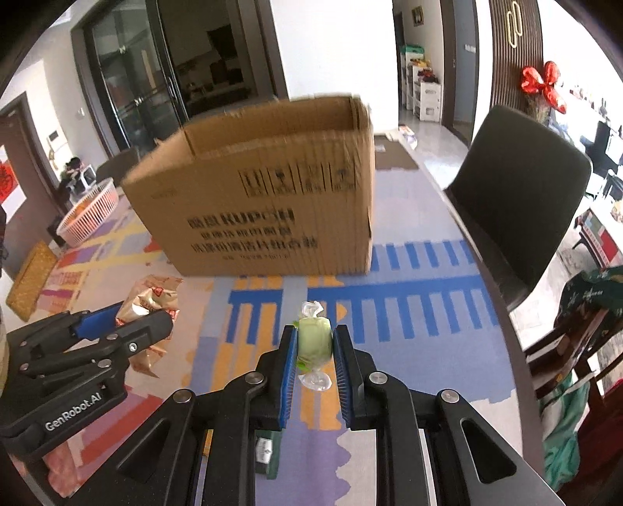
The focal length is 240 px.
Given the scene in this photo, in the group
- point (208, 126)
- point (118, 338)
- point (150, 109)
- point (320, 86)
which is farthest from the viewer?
point (150, 109)

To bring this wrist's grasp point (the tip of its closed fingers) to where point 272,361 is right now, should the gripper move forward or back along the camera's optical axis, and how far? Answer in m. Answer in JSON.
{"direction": "back", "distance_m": 0.041}

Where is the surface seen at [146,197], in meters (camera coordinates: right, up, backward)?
(-0.156, 0.066, -0.175)

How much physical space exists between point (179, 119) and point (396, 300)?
1.756 meters

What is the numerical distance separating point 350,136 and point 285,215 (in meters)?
0.082

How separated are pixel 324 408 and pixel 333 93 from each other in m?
1.366

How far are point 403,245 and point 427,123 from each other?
3456 millimetres

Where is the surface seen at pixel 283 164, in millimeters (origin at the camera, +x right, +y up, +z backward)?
(-21, 70, -150)

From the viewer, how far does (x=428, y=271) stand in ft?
0.781

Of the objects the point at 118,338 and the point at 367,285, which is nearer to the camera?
the point at 118,338

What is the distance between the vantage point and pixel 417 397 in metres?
0.068

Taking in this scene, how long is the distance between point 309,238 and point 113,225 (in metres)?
0.566

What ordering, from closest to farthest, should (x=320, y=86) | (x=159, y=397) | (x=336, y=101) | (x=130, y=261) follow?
1. (x=159, y=397)
2. (x=336, y=101)
3. (x=130, y=261)
4. (x=320, y=86)

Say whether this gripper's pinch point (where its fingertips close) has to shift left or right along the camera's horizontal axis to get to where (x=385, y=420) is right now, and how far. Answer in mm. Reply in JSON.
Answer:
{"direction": "right", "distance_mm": 19}

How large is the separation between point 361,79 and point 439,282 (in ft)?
4.123

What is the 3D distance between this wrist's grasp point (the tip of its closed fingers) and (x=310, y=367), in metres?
0.022

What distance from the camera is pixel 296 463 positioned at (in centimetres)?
14.0

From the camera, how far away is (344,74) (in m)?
0.946

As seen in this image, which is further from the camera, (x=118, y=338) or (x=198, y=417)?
(x=118, y=338)

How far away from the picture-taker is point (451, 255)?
9.72 inches

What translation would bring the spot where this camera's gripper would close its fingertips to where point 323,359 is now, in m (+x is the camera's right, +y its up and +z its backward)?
(0.003, -0.009, 0.016)

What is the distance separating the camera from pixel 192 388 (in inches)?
7.38

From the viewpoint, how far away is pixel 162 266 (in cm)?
30.4

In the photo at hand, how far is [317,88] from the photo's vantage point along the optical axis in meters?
1.019

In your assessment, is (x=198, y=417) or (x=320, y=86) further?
(x=320, y=86)

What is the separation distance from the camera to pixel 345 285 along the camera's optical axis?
0.795 ft

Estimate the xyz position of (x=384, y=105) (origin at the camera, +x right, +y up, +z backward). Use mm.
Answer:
(387, 902, -1069)
